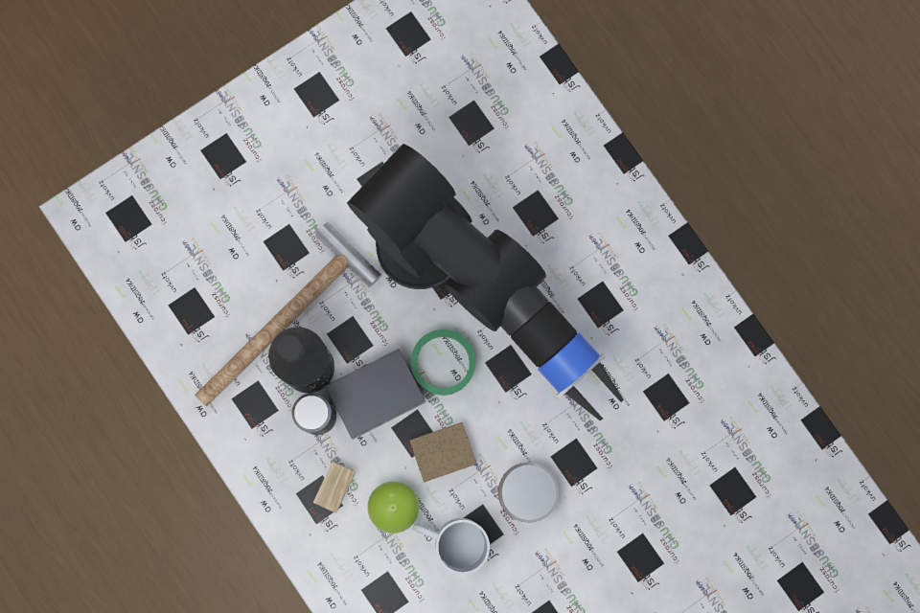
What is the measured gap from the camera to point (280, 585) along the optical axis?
9.437 feet

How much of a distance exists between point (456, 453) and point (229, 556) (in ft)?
3.536

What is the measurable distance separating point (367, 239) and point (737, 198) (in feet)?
4.069

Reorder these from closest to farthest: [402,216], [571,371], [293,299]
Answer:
1. [402,216]
2. [571,371]
3. [293,299]

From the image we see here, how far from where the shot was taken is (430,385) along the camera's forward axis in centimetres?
197.6

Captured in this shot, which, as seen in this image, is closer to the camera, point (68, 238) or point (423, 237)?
point (423, 237)

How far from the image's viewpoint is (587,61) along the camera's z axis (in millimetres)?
3037

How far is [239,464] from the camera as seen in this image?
77.88 inches

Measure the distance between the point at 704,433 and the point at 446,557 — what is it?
416mm

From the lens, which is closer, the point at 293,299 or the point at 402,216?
the point at 402,216

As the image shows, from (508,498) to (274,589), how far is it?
1.080 meters

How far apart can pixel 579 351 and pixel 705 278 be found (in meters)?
0.278

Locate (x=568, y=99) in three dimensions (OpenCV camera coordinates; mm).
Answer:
(162, -310, 2060)

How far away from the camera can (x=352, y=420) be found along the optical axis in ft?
6.370

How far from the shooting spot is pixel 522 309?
1.867m

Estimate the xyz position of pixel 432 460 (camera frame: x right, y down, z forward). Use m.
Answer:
(-0.039, 0.219, 1.964)

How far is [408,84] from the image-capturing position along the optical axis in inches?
80.90

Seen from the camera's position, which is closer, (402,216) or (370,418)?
(402,216)

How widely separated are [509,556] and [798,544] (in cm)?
41.8

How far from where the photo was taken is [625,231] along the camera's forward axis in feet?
6.685

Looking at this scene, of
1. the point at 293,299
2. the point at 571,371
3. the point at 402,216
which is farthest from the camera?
the point at 293,299

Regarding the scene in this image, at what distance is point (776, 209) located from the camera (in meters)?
3.009

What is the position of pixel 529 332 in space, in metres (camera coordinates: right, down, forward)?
(0.094, 0.036, 1.869)
